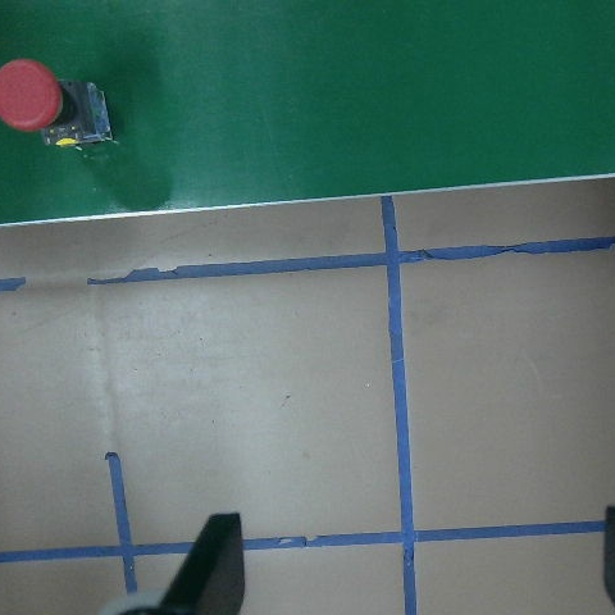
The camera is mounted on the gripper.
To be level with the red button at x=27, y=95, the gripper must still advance 7.7 in.
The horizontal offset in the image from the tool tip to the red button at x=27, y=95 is 8.3 in left.
